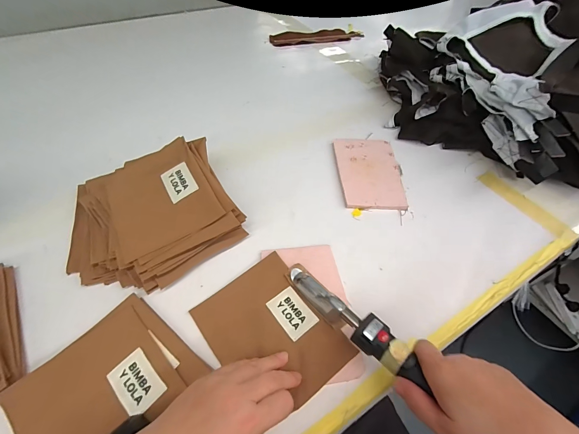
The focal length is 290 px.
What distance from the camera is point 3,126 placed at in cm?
75.4

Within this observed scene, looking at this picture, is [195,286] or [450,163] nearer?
[195,286]

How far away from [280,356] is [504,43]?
745mm

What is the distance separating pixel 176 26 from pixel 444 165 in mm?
874

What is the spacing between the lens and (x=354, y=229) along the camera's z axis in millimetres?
465

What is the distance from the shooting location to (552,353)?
1.043 meters

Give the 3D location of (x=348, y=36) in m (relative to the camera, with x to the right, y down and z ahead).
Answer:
(0.193, -0.587, 0.952)

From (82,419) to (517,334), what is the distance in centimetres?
137.6

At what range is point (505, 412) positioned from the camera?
0.748 feet

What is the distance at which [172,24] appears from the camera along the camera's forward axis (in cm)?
89.2

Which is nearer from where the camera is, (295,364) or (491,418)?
(491,418)

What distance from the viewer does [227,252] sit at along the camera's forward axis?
16.61 inches

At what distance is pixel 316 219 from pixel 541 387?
1.225 m

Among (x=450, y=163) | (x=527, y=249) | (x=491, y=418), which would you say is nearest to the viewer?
(x=491, y=418)

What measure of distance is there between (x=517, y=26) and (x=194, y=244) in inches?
31.15

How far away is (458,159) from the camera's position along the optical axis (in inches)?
23.09

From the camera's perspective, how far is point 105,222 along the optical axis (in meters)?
0.412

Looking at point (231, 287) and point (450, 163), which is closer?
point (231, 287)

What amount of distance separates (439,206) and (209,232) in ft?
1.258

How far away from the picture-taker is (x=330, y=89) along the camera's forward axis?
750mm

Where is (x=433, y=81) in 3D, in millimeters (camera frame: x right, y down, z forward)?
(296, -279, 603)

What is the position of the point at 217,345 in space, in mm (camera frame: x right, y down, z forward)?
(-85, 153, 347)

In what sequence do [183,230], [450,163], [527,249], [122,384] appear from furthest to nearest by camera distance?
1. [450,163]
2. [527,249]
3. [183,230]
4. [122,384]
